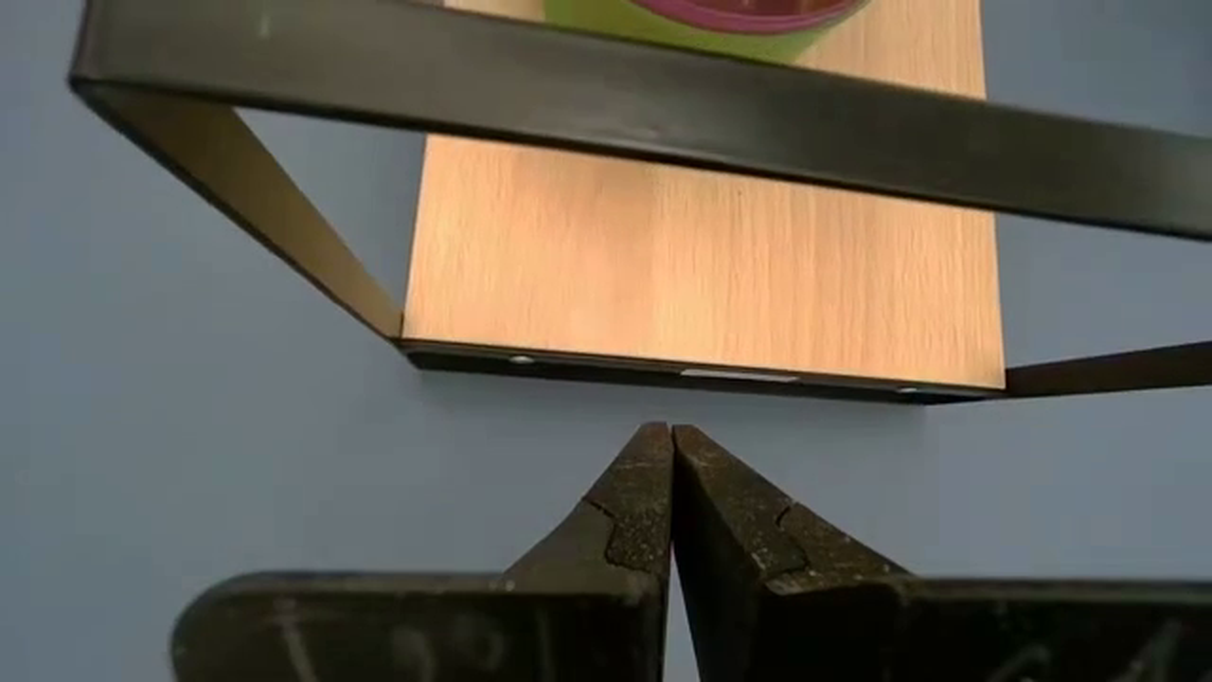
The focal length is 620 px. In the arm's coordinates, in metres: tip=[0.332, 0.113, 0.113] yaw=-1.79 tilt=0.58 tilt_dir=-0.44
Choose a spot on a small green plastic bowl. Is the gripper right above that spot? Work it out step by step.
Small green plastic bowl: pixel (788, 44)
Going straight down, the gripper lands at: (590, 469)
Error right in the image ≈ 0.048 m
Error up in the image ≈ 0.121 m
Image right, in the arm's axes = (cos(yaw), sin(yaw)) = (cos(-1.79), sin(-1.79)) = (-0.217, -0.976)
Image up, in the arm's axes = (-sin(yaw), cos(yaw)) = (0.976, -0.217)
Move = error right · image right + error up · image up = 0.048 · (-0.217, -0.976) + 0.121 · (0.976, -0.217) = (0.108, -0.073) m
Target = tip + move = (0.332, 0.113) + (0.108, -0.073) = (0.440, 0.040) m
Distance to move = √(0.108² + (-0.073)²) = 0.130 m
Lined up (within 0.02 m)? 0.130 ≥ 0.02, so no
